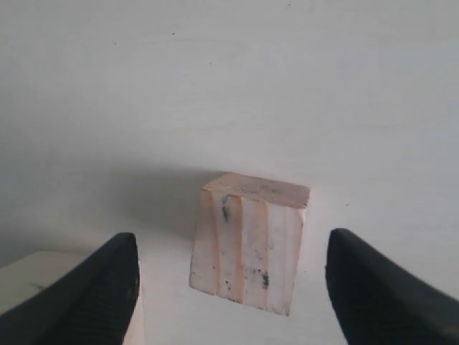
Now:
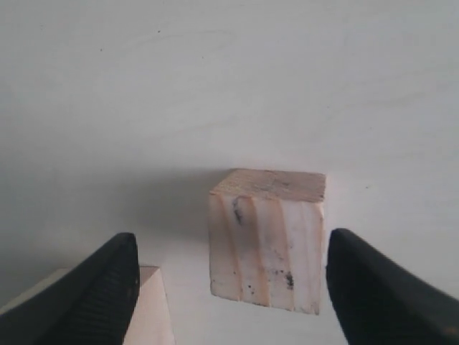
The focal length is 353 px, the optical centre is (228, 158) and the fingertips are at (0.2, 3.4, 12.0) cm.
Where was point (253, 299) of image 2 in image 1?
[229, 295]
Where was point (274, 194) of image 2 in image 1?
[261, 197]
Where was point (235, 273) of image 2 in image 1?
[215, 268]
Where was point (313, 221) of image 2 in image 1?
[294, 225]
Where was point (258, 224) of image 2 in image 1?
[243, 223]
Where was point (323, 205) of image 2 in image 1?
[305, 212]
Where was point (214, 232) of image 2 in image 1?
[200, 226]
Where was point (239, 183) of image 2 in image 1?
[229, 184]
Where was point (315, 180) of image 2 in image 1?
[300, 191]
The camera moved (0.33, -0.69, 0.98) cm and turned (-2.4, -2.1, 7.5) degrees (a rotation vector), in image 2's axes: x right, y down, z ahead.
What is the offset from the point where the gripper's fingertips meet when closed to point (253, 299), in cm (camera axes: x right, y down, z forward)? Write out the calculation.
Match in image 1: (229, 295)
Lens distortion: small
Without the rotation = (229, 295) rotated by (2.4, 2.1, -7.5) degrees = (258, 276)
Parallax in y = 276 - 299 = -23 px
Pixels from centre = 276 - 158 = 118 px
Depth = (focal length · move down - pixels from centre · move ahead) / parallax = (353 · (-0.69) - 118 · 0.98) / (-23) = (-243.57 - 115.64) / (-23) = -359.21 / (-23) = 15.6 cm
Right of the camera = (x - centre x) · depth / focal length = (253 - 228) · 15.6 / 353 = 1.1 cm
Down from the camera = (y - centre y) · depth / focal length = (299 - 158) · 15.6 / 353 = 6.2 cm
From the fingertips = (right, down, depth) - fingertips = (1.1, 6.2, 15.6) - (0.2, 3.4, 12.0) = (0.9, 2.8, 3.6) cm
Is that point where the fingertips would close? no
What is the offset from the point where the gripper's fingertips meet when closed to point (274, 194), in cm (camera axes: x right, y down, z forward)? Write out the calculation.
Match in image 1: (261, 197)
Lens distortion: small
Without the rotation = (261, 197) rotated by (2.4, 2.1, -7.5) degrees = (278, 177)
Parallax in y = 177 - 194 = -17 px
Pixels from centre = 177 - 158 = 19 px
Depth = (focal length · move down - pixels from centre · move ahead) / parallax = (353 · (-0.69) - 19 · 0.98) / (-17) = (-243.57 - 18.62) / (-17) = -262.19 / (-17) = 15.4 cm
Right of the camera = (x - centre x) · depth / focal length = (274 - 228) · 15.4 / 353 = 2.0 cm
Down from the camera = (y - centre y) · depth / focal length = (194 - 158) · 15.4 / 353 = 1.6 cm
From the fingertips = (right, down, depth) - fingertips = (2.0, 1.6, 15.4) - (0.2, 3.4, 12.0) = (1.8, -1.8, 3.4) cm
Is that point where the fingertips would close? no
